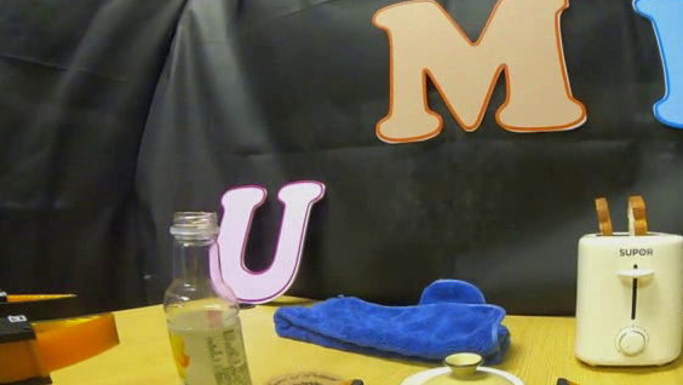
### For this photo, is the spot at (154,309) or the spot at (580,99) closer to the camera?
The spot at (580,99)

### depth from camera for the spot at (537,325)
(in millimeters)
550 millimeters

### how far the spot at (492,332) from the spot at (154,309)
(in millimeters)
735 millimeters

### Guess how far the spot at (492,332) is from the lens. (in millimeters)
386 millimeters

